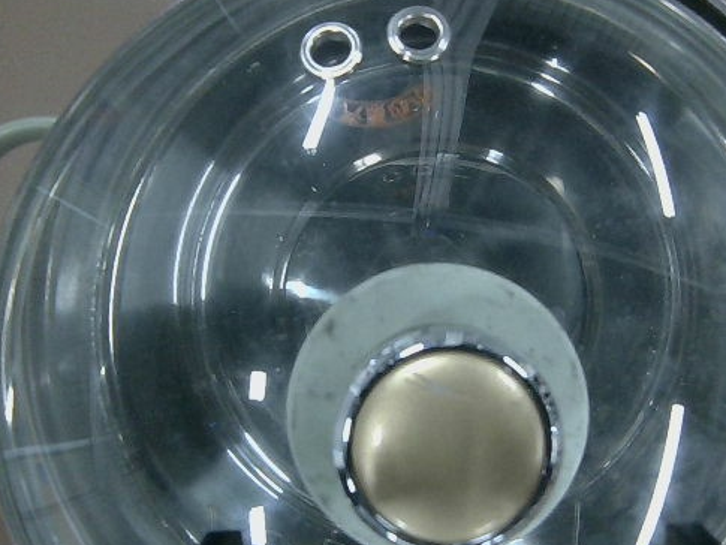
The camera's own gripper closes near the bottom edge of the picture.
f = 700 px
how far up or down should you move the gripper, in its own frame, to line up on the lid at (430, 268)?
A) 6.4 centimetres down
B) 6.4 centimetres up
B
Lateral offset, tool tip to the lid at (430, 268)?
0.5 centimetres to the left
